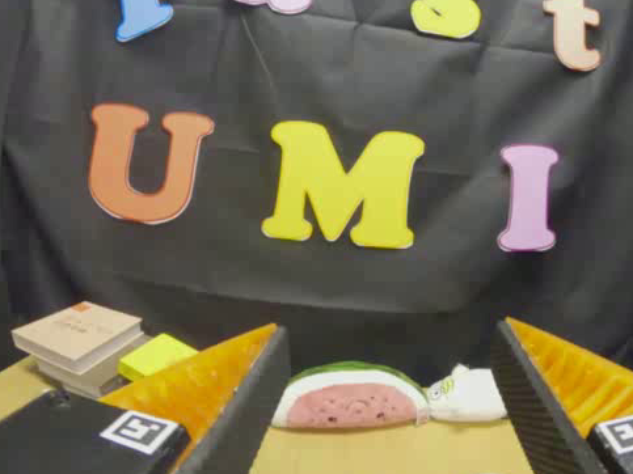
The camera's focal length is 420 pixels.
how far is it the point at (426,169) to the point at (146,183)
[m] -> About 0.684 m, straight-line.
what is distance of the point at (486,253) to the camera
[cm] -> 96.6 cm.
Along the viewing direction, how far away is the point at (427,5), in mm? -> 895 mm.
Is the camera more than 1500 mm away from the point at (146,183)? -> no
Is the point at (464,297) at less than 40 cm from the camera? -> no
